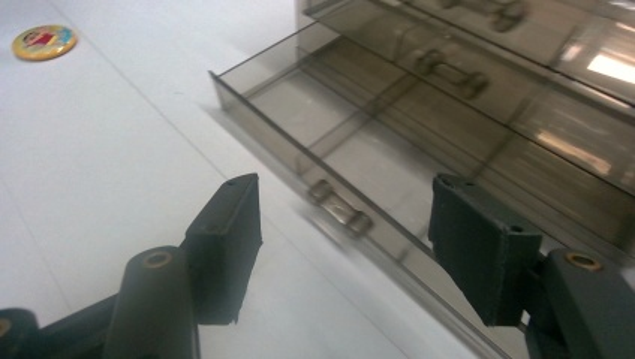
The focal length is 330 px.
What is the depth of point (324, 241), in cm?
16.5
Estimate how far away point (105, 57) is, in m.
0.25
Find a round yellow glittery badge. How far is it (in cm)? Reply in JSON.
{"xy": [45, 41], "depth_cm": 25.2}
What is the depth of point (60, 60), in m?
0.25
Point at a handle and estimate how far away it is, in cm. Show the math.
Pixel: (471, 83)
Endpoints: (418, 57), (482, 90)
Apparent span = √((482 − 418)² + (90 − 57)²) = 72 px
Real span ≈ 3.7 cm
Depth = focal length × real span ÷ apparent span = 330 × 3.7 ÷ 72 = 17.0 cm
